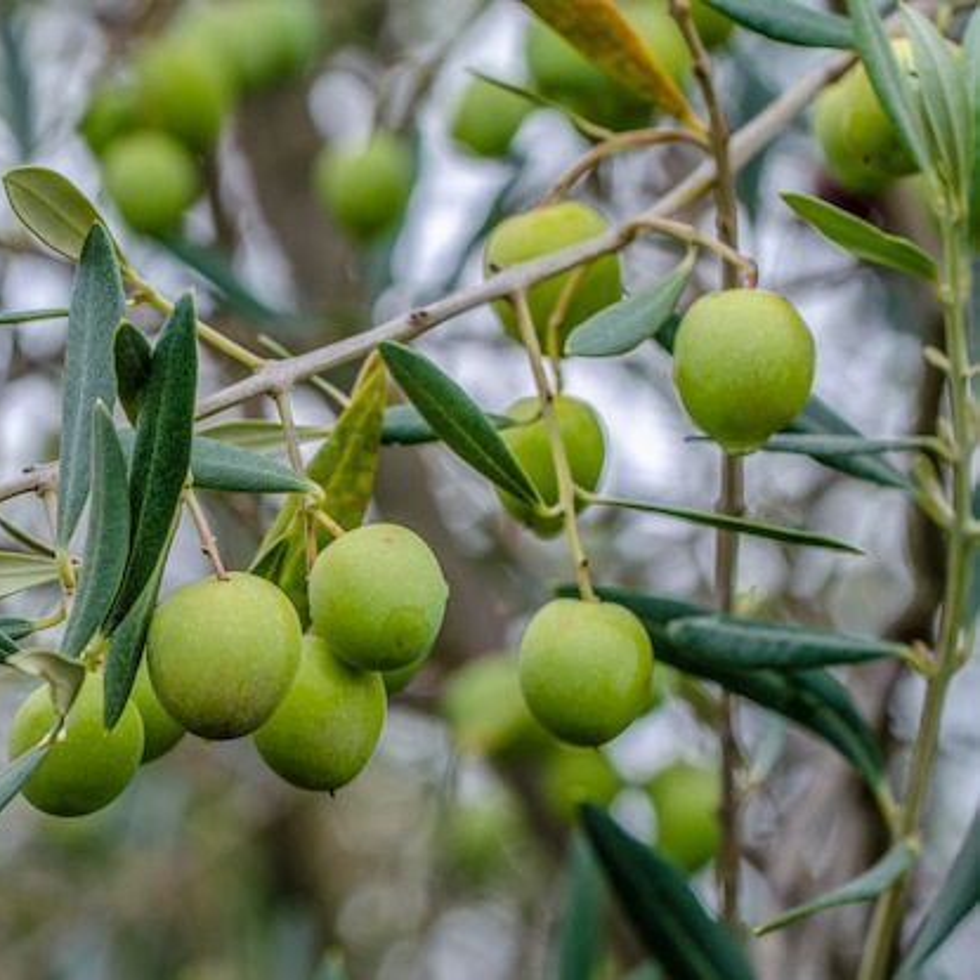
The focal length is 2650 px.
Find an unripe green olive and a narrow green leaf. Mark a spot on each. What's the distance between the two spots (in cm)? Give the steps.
Unripe green olive: pixel (223, 652), depth: about 34.4 cm
Narrow green leaf: pixel (159, 452), depth: about 34.0 cm
Gap across the image: about 2.7 cm
Depth gap = 34.4 - 34.0 = 0.4 cm
Distance = sqrt(gap across the image^2 + depth gap^2) = sqrt(2.7^2 + 0.4^2) = 2.7 cm
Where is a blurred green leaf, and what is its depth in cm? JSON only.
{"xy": [86, 371], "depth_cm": 36.7}
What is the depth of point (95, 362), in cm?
36.6
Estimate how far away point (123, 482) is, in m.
0.34
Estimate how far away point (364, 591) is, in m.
0.36
